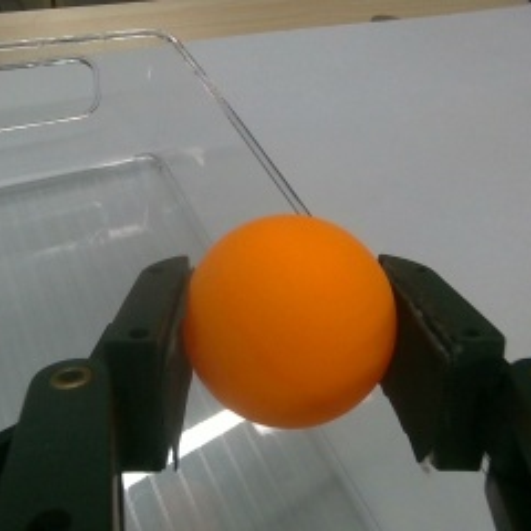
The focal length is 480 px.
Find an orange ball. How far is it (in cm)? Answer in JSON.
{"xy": [290, 315], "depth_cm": 7.1}
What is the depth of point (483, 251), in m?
0.290
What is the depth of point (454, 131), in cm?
36.1
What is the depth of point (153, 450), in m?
0.073
